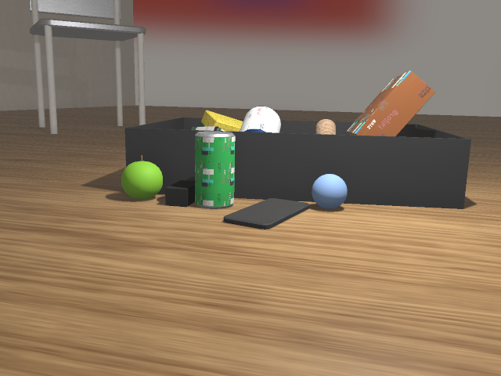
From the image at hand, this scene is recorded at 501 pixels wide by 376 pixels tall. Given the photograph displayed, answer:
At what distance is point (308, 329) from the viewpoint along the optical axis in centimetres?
39.0

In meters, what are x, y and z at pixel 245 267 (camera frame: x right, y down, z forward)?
(-0.006, 0.087, 0.525)

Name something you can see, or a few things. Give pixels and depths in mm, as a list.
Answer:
- can (214, 169): 766 mm
- ball (329, 191): 768 mm

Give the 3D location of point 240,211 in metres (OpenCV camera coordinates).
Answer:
(-0.015, 0.037, 0.734)

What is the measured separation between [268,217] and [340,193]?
13.9 cm

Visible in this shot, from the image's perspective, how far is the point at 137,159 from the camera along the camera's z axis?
0.874 meters

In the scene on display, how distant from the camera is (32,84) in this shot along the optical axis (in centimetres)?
413.9

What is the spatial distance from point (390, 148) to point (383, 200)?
92mm

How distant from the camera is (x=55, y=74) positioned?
14.528 ft

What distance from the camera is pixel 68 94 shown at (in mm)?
4626

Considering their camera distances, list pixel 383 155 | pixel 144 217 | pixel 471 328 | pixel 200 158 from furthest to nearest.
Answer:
1. pixel 383 155
2. pixel 200 158
3. pixel 144 217
4. pixel 471 328

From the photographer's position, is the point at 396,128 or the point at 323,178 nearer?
the point at 323,178

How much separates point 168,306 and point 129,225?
10.89 inches

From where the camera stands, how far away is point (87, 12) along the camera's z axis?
2.338m

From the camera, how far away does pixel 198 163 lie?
0.775m

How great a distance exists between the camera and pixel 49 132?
2.049 metres

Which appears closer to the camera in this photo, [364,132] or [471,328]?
[471,328]

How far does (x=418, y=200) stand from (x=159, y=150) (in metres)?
0.466
